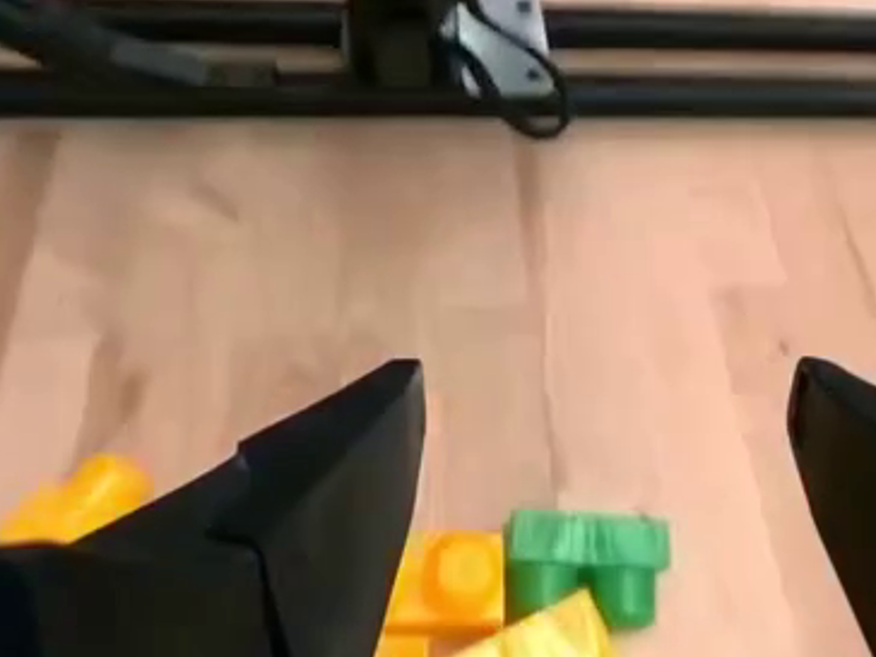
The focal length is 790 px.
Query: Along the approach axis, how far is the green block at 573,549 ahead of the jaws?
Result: Only counting the approach direction, the green block at 573,549 is forward of the fingertip plane by 147 millimetres.
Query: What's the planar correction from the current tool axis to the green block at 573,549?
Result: The sideways and vertical offset from the gripper's axis to the green block at 573,549 is 1 millimetre to the right and 157 millimetres down.
